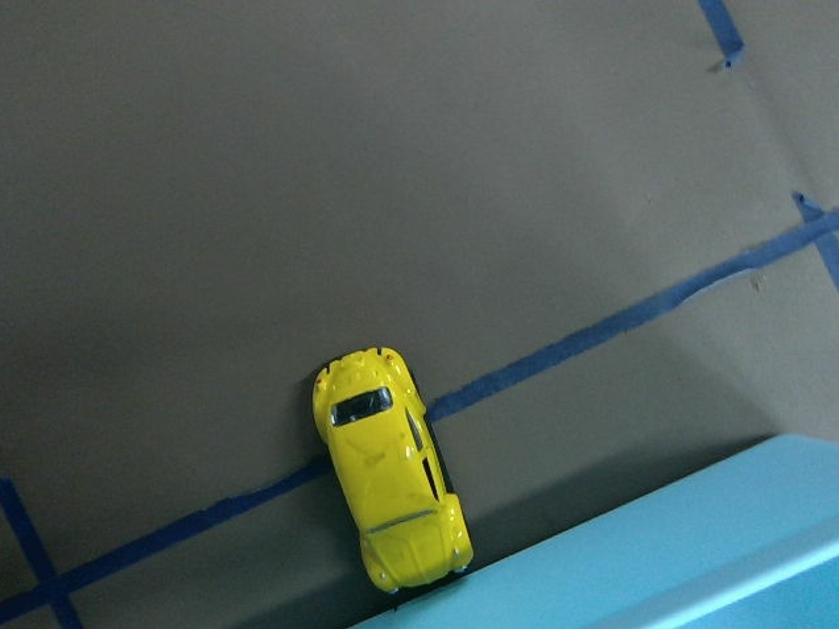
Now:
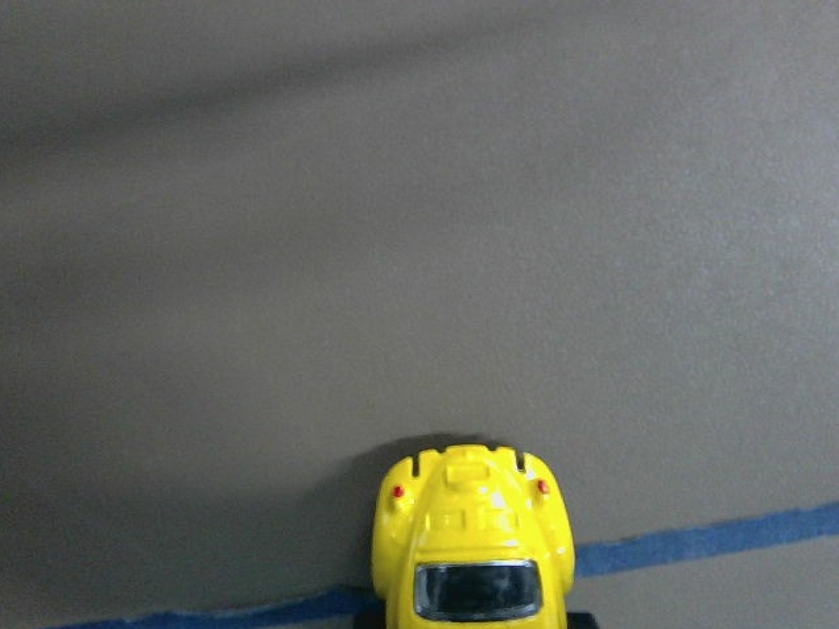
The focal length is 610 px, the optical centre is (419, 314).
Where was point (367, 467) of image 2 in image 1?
[313, 381]
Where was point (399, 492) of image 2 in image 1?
[319, 381]
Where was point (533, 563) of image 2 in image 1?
[386, 388]
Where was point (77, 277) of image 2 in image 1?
[144, 319]
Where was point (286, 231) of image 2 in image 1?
[242, 268]
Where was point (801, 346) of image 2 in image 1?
[517, 255]
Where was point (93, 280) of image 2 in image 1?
[152, 318]
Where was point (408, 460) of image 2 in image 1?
[324, 369]
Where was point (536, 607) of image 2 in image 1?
[389, 405]
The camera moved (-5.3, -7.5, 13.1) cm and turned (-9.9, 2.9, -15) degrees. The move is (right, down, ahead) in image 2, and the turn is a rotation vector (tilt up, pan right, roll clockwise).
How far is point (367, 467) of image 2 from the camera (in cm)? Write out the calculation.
In image 1: (313, 381)
Lens distortion: small
With the camera's turn undone = (313, 381) rotated by (9.9, -2.9, 15) degrees = (281, 242)
Disparity in y = 242 - 467 = -225 px
Pixels from centre = 242 - 314 = -72 px
Depth = (focal length * move down - pixels from centre * move ahead) / disparity = (610 * (-7.5) - (-72) * 13.1) / (-225) = (-4575 - (-943.2)) / (-225) = -3631.8 / (-225) = 16.1 cm
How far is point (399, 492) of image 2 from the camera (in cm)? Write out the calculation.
In image 1: (319, 381)
Lens distortion: small
With the camera's turn undone = (319, 381) rotated by (9.9, -2.9, 15) degrees = (287, 244)
Disparity in y = 244 - 492 = -248 px
Pixels from centre = 244 - 314 = -70 px
Depth = (focal length * move down - pixels from centre * move ahead) / disparity = (610 * (-7.5) - (-70) * 13.1) / (-248) = (-4575 - (-917)) / (-248) = -3658 / (-248) = 14.8 cm
